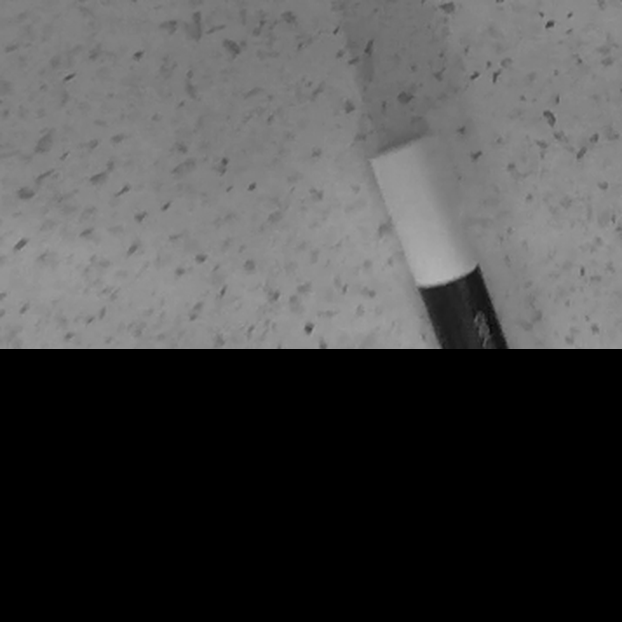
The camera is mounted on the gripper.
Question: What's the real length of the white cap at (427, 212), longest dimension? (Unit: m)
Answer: ~0.031 m

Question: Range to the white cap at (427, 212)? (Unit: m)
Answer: ~0.146 m

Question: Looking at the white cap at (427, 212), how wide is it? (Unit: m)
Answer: ~0.016 m

